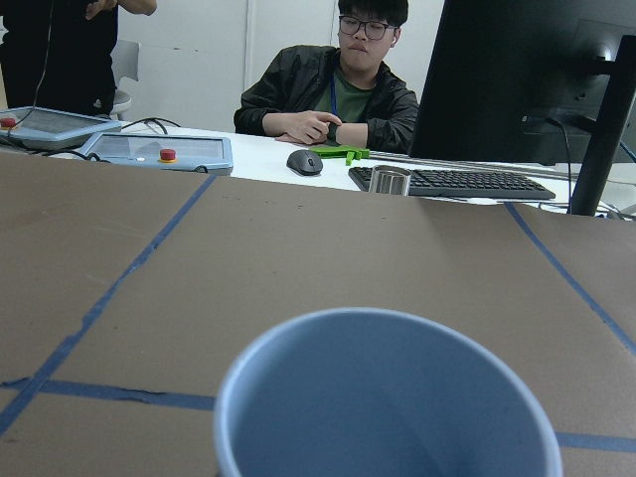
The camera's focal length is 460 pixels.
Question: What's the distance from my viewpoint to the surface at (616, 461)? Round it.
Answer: 25 cm

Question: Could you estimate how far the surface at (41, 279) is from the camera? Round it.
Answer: 36 cm

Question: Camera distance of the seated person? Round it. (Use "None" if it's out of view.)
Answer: 137 cm

